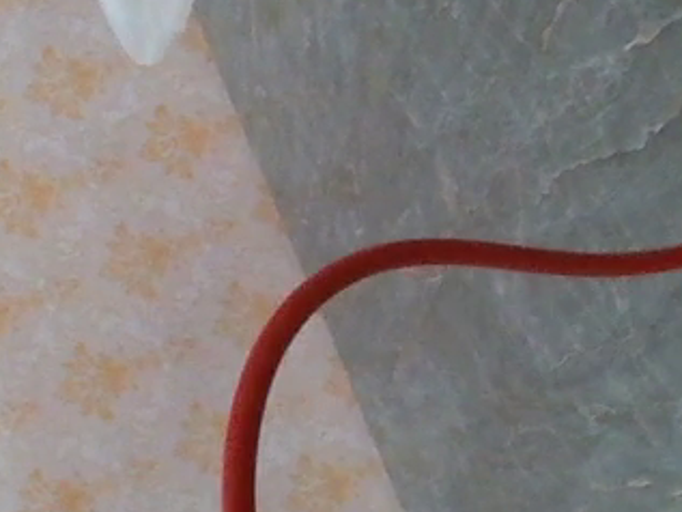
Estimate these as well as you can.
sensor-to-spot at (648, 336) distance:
257 millimetres
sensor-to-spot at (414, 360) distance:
439 millimetres
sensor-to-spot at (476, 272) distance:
342 millimetres
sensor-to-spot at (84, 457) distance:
584 millimetres
